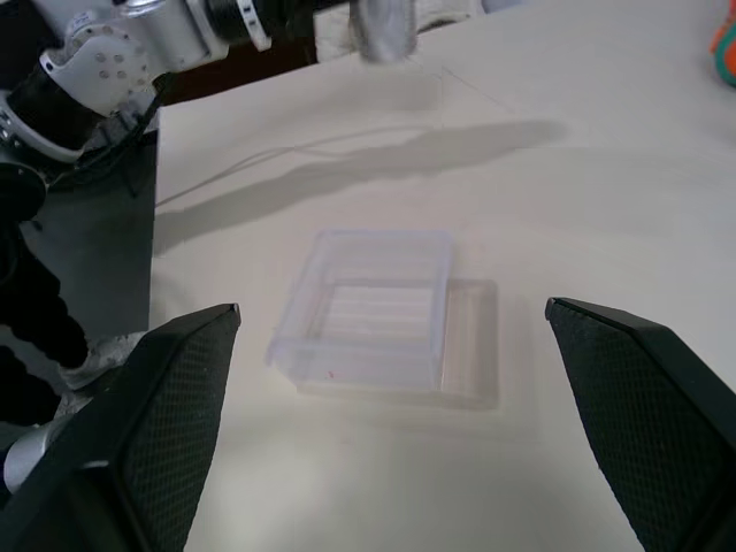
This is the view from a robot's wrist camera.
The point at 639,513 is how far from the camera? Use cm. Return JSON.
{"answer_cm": 7.0}
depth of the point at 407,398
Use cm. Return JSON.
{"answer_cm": 28.2}
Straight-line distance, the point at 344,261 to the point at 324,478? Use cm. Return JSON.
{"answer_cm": 17.8}
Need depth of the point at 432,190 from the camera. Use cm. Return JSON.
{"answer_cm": 43.5}
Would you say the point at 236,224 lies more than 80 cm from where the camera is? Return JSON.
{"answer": false}
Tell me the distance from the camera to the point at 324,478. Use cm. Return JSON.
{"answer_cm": 25.6}
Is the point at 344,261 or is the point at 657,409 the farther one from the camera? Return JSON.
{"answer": "point at 344,261"}
